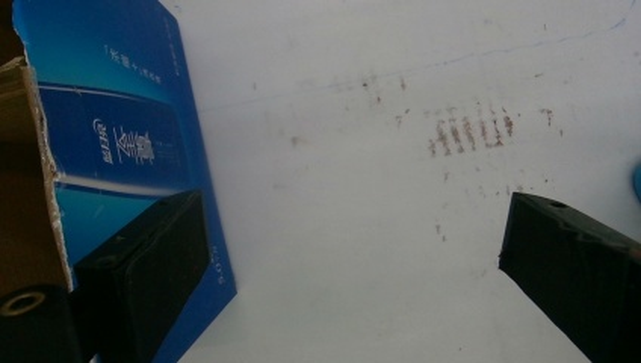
[request] nearer the camera? the spot at pixel (274, 291) or the spot at pixel (164, 220)
Options: the spot at pixel (164, 220) | the spot at pixel (274, 291)
[reply] the spot at pixel (164, 220)
[request] Estimate how far from the lens the spot at pixel (492, 106) is.
Options: 45 cm | 27 cm
[reply] 27 cm
[request] Let me check the distance from the spot at pixel (353, 145) to the spot at pixel (164, 220).
Options: 11 cm | 22 cm
[reply] 22 cm
[request] At what distance from the camera does the spot at pixel (353, 145) appear?
Options: 28 cm | 46 cm | 17 cm
[reply] 28 cm
[request] In three-dimensional space, how far apart are the spot at pixel (168, 177) and the spot at pixel (590, 321)?
Options: 33 cm | 22 cm | 14 cm | 9 cm
[reply] 22 cm
